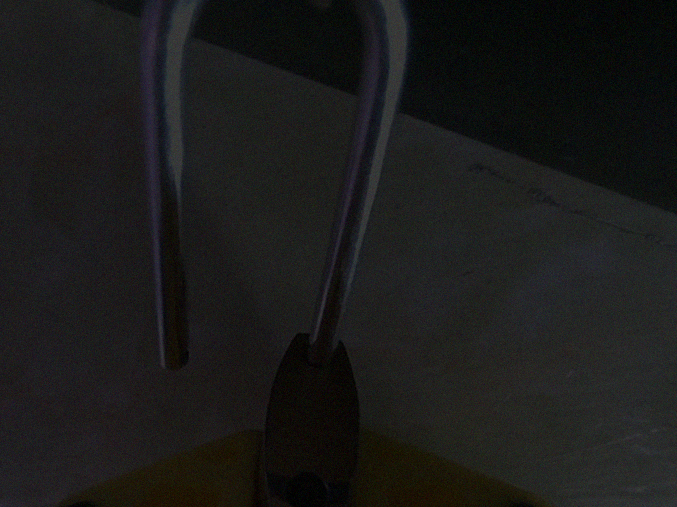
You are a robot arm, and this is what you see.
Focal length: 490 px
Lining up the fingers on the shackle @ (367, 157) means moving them 0.8 centimetres to the right and 5.4 centimetres up.
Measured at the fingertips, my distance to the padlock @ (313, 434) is 2.4 centimetres.
